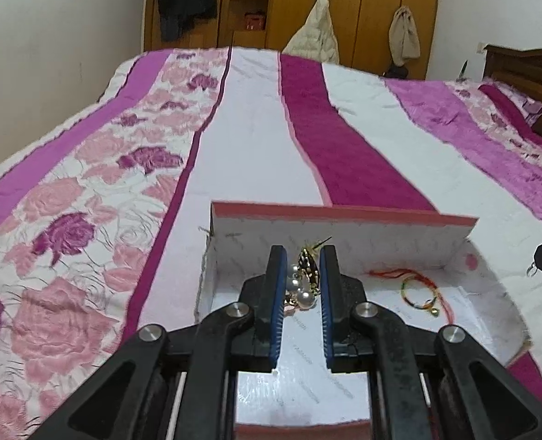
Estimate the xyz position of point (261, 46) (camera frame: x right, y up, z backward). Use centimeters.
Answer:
(-11.4, 153.9, -220.2)

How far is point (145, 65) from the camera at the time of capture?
911mm

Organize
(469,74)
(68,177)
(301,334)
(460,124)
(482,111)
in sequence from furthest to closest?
(469,74)
(482,111)
(460,124)
(68,177)
(301,334)

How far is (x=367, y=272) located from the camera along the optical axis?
29.1 centimetres

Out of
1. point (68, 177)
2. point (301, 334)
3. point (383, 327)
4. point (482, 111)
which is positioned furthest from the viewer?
point (482, 111)

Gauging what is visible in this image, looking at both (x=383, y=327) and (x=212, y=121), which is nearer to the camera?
(x=383, y=327)

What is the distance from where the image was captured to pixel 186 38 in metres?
2.421

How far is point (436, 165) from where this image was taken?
0.542 metres

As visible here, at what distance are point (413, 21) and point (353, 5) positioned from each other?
1.912 ft

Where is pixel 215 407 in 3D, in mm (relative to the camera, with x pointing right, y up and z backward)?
(-12, -37, -46)

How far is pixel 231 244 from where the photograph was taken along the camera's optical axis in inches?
10.08

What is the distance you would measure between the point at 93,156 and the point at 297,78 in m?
0.787

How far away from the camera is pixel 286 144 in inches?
21.95

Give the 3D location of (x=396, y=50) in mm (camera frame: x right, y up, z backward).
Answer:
(1107, 1500, -2021)

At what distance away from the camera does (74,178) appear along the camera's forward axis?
0.378 metres

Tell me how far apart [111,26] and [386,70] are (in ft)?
8.464

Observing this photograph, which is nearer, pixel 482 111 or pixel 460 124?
pixel 460 124

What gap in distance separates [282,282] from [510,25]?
88.53 inches

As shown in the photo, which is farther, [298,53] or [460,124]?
[298,53]

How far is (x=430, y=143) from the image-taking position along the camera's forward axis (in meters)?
0.666

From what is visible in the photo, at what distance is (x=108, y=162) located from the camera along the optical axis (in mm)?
427

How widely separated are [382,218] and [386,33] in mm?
2584

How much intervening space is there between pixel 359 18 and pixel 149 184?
97.47 inches
